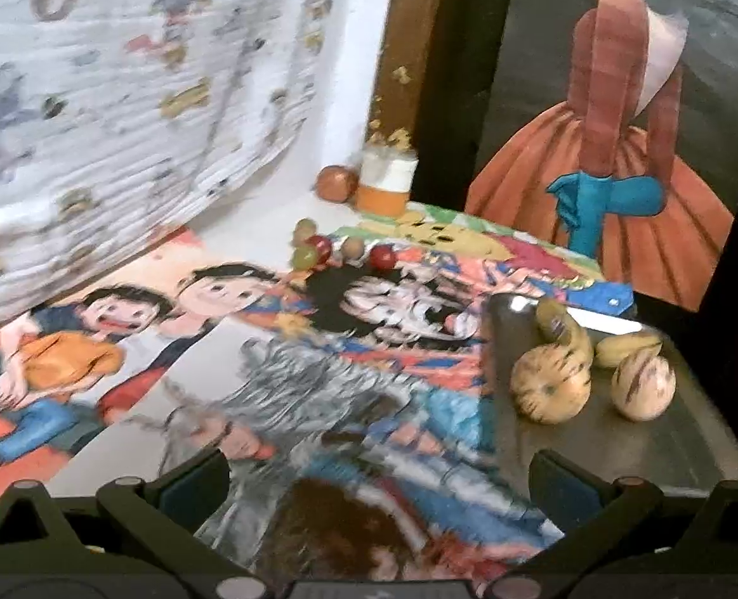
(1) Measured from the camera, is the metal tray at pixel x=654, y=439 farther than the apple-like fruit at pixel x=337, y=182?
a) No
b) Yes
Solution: a)
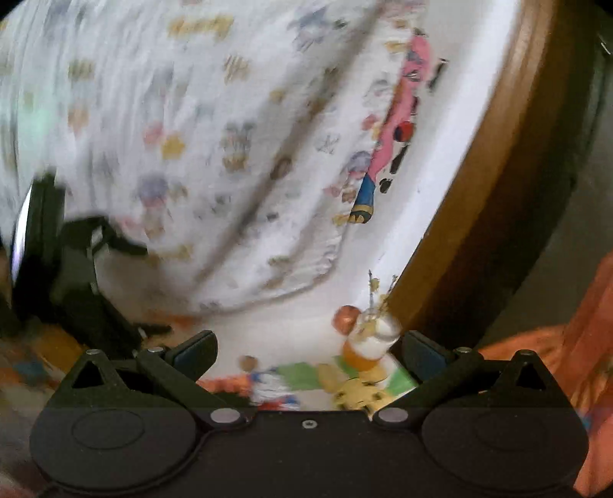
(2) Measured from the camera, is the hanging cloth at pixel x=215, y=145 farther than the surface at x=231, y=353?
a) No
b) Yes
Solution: a)
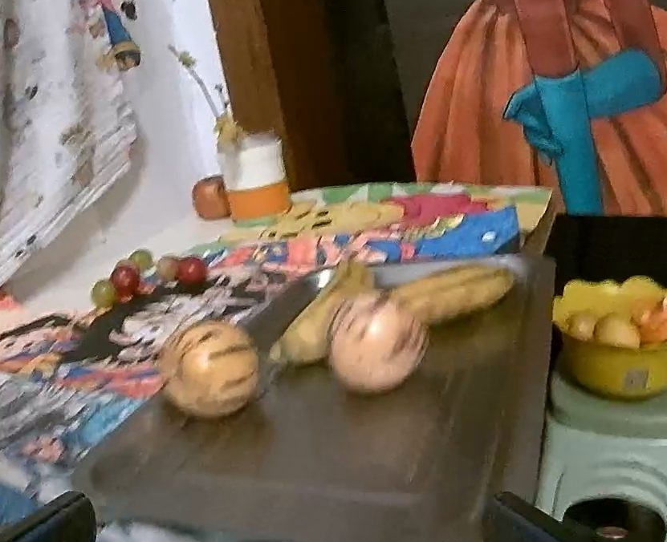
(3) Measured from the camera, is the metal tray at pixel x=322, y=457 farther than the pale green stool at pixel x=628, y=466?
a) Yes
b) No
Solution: b)
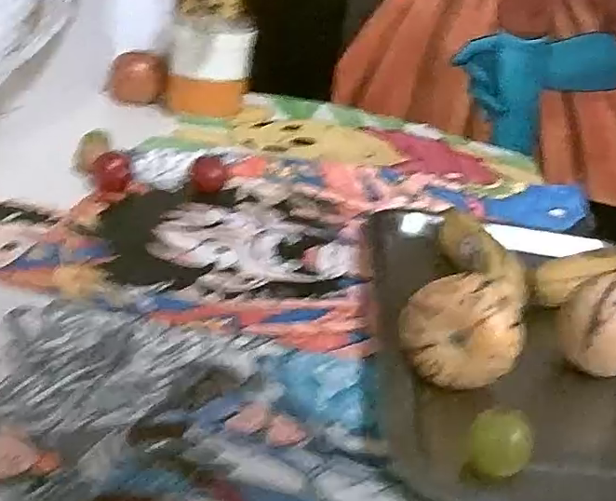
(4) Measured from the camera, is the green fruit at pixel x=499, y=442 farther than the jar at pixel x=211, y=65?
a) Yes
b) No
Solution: b)
